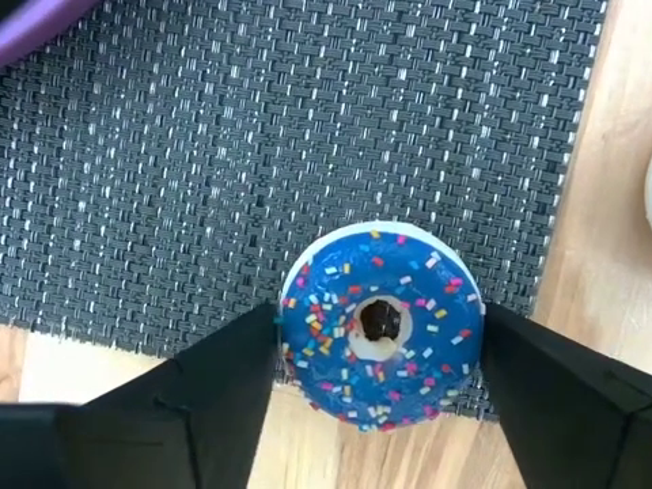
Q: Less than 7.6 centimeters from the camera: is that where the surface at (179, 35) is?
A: no
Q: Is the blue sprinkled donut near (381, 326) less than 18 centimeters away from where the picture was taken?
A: yes
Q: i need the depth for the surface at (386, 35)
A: 11 centimeters
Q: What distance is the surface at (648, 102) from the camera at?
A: 10 centimeters
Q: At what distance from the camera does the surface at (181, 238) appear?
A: 12 centimeters
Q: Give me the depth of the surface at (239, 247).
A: 12 centimeters
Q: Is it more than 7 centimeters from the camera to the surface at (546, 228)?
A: yes
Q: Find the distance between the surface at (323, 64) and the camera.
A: 11 centimeters
